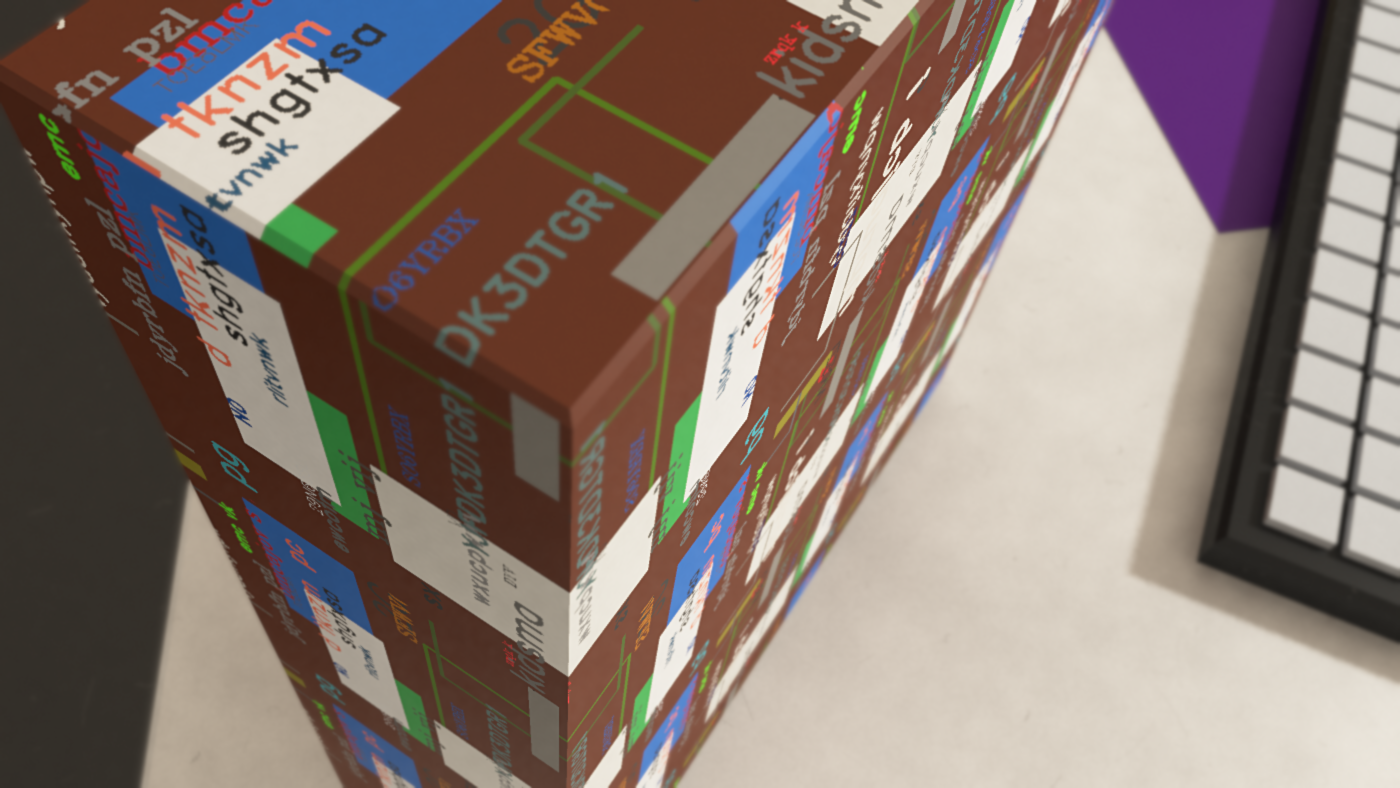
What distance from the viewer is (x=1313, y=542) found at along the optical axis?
299 millimetres

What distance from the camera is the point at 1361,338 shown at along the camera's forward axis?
1.087ft

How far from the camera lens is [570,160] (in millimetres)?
93

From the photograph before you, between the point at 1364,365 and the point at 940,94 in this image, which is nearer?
the point at 940,94

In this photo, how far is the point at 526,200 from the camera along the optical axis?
0.09 meters

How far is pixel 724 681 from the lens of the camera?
0.24 m

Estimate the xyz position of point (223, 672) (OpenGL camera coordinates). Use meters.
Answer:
(-0.103, -0.060, -0.273)

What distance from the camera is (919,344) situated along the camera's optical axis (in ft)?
0.79

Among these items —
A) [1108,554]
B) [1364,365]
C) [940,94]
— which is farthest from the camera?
[1364,365]

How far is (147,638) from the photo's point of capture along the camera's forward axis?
3.123ft

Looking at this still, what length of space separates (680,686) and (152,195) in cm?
12.1

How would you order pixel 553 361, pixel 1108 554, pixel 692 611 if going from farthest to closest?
pixel 1108 554, pixel 692 611, pixel 553 361

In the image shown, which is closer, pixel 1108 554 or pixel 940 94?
pixel 940 94

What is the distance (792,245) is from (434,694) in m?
0.08

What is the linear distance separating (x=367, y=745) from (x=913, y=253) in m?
0.11

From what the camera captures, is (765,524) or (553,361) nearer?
(553,361)

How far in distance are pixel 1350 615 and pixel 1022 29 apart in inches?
8.17

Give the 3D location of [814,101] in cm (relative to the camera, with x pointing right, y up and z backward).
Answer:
(0.9, 2.3, -9.8)

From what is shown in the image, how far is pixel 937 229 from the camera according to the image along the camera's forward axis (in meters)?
0.18

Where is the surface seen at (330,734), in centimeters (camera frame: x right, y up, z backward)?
(-6.2, -5.7, -21.2)

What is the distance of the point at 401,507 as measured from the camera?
11.0cm

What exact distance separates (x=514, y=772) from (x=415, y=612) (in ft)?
0.12

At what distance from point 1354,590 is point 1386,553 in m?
0.01
